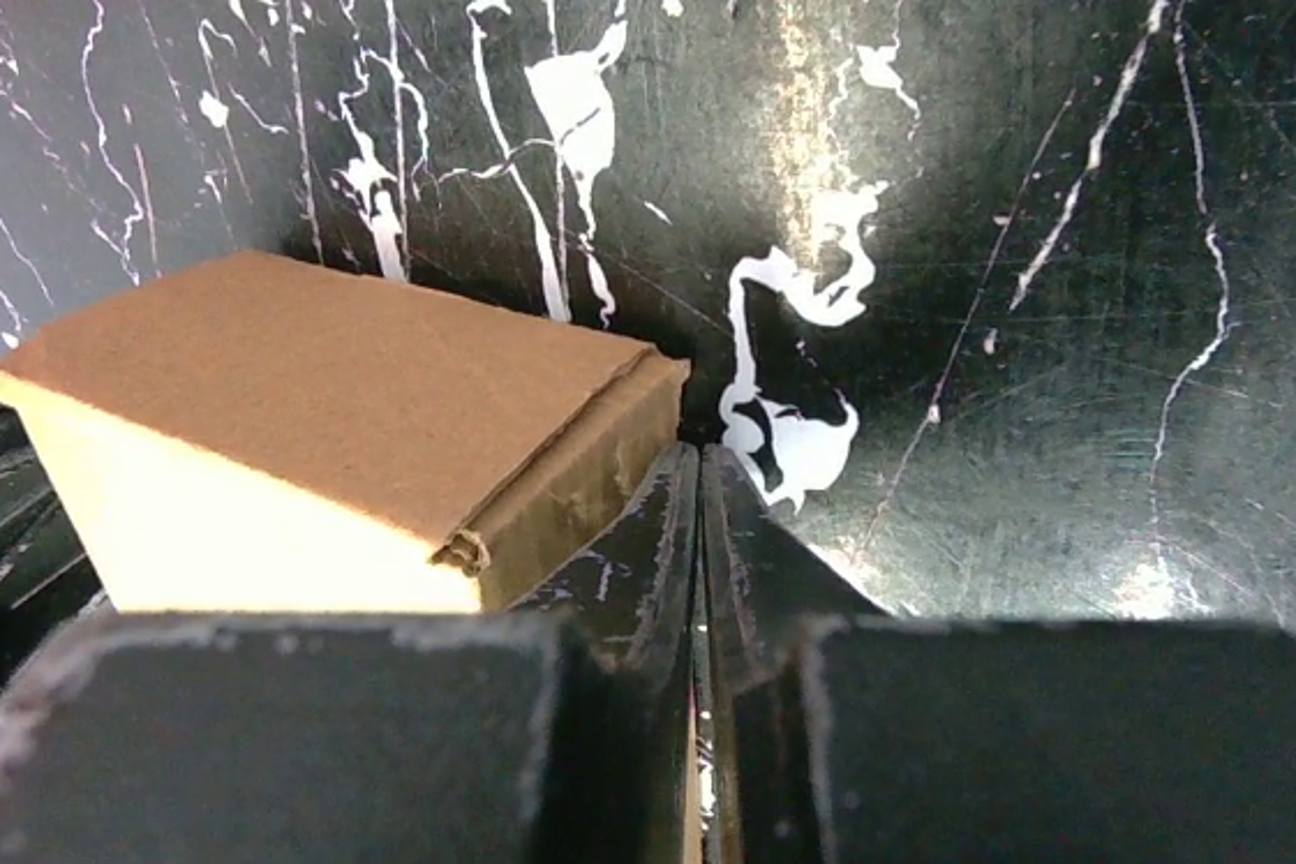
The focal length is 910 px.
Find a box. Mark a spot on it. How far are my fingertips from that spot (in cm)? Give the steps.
Where the fingertips would meet: pixel (700, 470), depth ≈ 14.9 cm
Box: pixel (269, 433), depth ≈ 12.0 cm
Forward = object depth − fingertip depth = 12.0 − 14.9 = -2.9 cm
Right of the fingertips ≈ -5.7 cm
Down from the fingertips ≈ -0.8 cm
Total distance = √(forward² + right² + down²) = √((-2.9)² + (-5.7)² + (-0.8)²) = 6.4 cm
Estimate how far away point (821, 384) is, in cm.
13.6
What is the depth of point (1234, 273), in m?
0.10
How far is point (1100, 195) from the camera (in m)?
0.10
